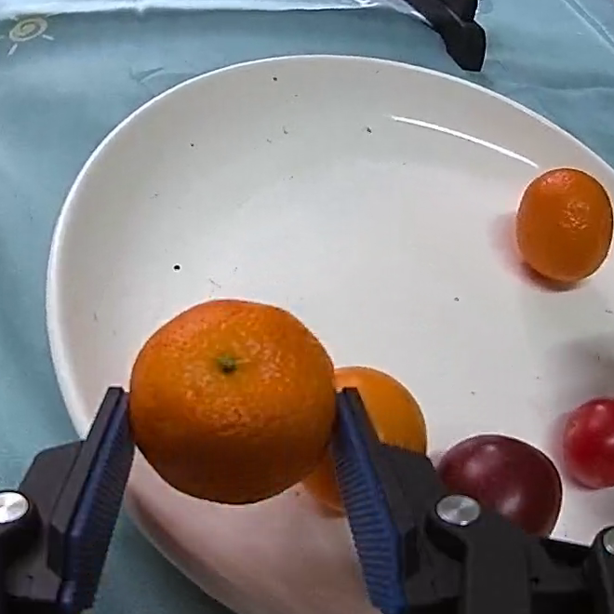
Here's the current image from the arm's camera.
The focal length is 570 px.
The big orange at x=232, y=384, the red tomato at x=604, y=443: which is bigger in real life?

big orange

For the big orange at x=232, y=384, the stationary target, which direction must the red tomato at x=604, y=443 be moved horizontally in the image?

left

one word, left or right: which side of the red tomato at x=604, y=443 is the white oval plate at x=351, y=195 on in the picture?

left

